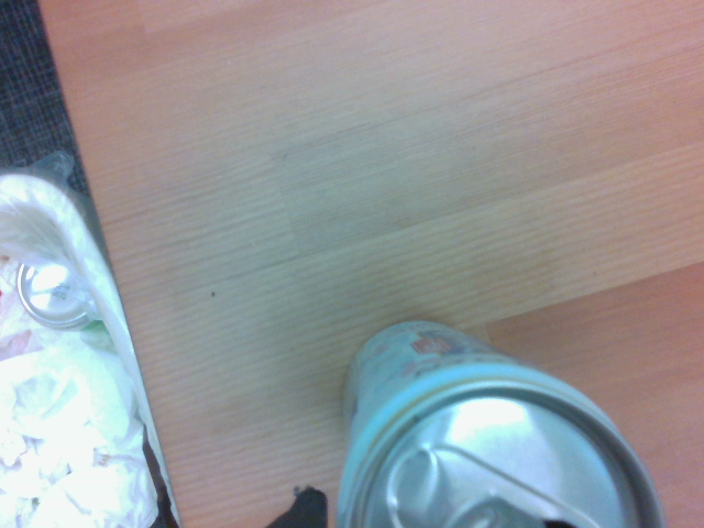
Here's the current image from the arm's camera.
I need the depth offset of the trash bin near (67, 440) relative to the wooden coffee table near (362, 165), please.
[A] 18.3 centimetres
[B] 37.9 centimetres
A
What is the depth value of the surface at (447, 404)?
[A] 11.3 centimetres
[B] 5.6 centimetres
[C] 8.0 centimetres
A
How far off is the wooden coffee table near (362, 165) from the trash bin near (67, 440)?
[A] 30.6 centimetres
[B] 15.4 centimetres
A
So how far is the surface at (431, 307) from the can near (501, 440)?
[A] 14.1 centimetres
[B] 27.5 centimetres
A
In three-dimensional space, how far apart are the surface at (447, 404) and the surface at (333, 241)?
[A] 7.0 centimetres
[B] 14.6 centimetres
B
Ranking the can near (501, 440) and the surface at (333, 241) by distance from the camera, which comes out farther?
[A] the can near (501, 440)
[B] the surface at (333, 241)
B
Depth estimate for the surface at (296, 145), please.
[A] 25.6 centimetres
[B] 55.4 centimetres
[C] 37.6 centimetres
A
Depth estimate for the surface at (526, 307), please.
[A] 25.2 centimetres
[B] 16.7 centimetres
A
